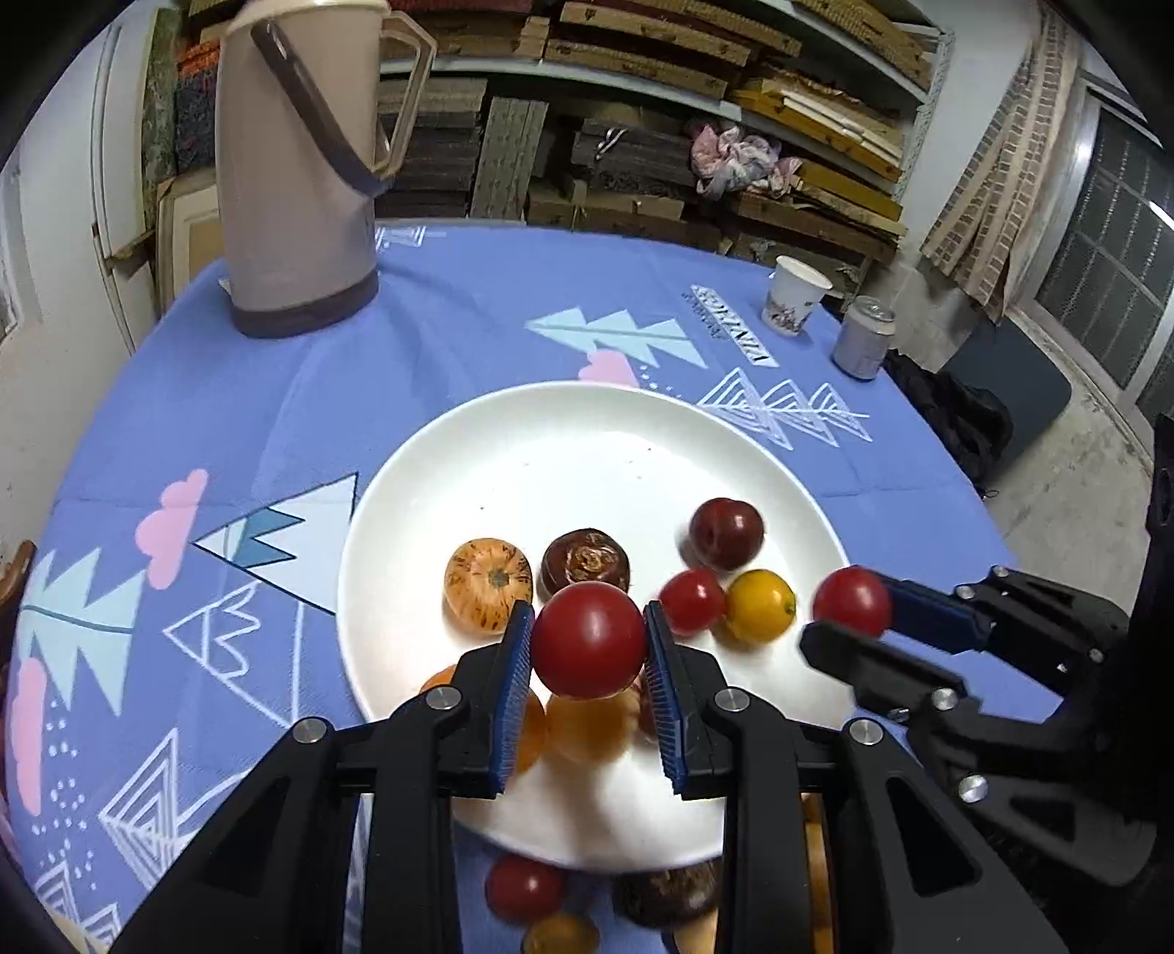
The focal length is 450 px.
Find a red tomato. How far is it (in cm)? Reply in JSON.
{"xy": [588, 650], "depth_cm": 10.3}
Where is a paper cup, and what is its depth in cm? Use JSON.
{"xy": [797, 286], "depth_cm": 44.0}
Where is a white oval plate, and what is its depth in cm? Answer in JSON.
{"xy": [527, 465], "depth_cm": 25.9}
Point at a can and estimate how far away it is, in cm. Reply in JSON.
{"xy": [866, 332], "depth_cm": 42.2}
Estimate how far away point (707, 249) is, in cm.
128.4
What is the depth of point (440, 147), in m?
0.93
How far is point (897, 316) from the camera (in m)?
1.35
